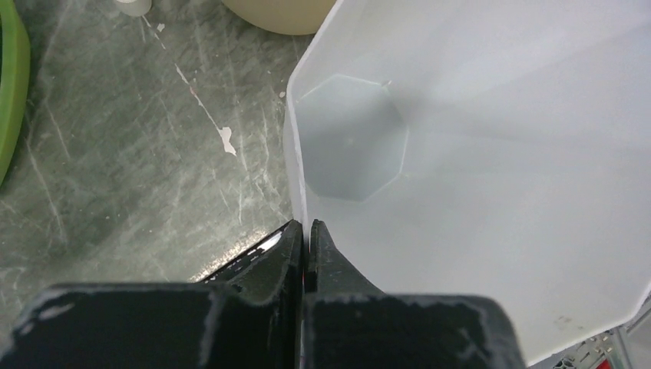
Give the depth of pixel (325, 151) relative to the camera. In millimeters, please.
354 millimeters from the camera.
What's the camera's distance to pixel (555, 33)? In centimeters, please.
About 19.9 centimeters from the camera.
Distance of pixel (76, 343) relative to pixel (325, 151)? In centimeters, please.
I'd say 32.9 centimeters.
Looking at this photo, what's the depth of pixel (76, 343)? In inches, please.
Its depth is about 1.2 inches.
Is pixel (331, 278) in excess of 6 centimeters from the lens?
Yes.
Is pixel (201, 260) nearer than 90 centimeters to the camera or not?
Yes.
